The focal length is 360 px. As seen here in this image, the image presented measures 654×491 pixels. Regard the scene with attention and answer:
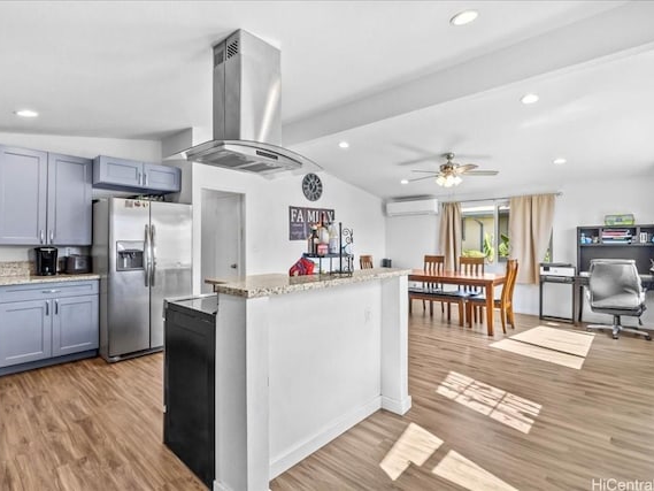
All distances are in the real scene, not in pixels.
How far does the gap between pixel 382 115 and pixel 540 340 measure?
3421 millimetres

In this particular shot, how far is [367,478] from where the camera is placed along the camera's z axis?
190 centimetres

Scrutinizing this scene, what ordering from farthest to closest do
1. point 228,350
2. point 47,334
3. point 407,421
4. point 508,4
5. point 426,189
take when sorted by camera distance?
point 426,189, point 47,334, point 407,421, point 508,4, point 228,350

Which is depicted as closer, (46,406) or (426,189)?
(46,406)

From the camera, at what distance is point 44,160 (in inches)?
140

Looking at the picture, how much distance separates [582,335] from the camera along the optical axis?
484cm

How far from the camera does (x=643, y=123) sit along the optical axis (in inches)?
150

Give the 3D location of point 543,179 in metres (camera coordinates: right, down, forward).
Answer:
(3.39, -1.03, 5.75)

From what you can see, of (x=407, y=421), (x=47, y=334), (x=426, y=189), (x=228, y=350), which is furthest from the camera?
(x=426, y=189)

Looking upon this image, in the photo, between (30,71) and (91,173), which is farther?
(91,173)

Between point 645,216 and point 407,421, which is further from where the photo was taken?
point 645,216

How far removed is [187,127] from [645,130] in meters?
5.02

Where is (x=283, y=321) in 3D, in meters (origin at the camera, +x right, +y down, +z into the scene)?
(-0.24, 0.42, 1.99)

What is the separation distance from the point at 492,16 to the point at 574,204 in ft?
15.2

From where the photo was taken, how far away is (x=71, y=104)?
2.97m

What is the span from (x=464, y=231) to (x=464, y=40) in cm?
504

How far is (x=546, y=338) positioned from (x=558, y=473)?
310 centimetres

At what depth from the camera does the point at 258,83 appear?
2365mm

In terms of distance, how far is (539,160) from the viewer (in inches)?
197

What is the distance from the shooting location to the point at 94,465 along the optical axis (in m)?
1.97

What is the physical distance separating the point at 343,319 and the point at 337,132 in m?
2.13

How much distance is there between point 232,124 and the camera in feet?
7.73

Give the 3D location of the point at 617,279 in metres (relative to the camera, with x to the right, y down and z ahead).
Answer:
(3.74, 0.44, 4.73)
